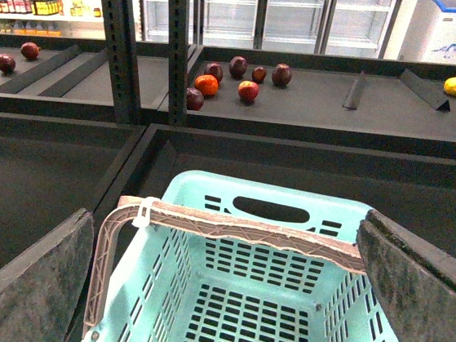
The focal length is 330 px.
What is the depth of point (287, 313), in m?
0.500
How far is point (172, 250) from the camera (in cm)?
45.6
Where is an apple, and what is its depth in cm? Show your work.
Pixel: (248, 88)
Endpoints: (248, 81), (248, 103)
Size in the image = 103 − 81 = 22 px
Physical size ≈ 8.2 cm
Distance = focal length × physical size ÷ size in the image = 330 × 8.2 ÷ 22 = 123.0 cm
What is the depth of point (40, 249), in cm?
7.8
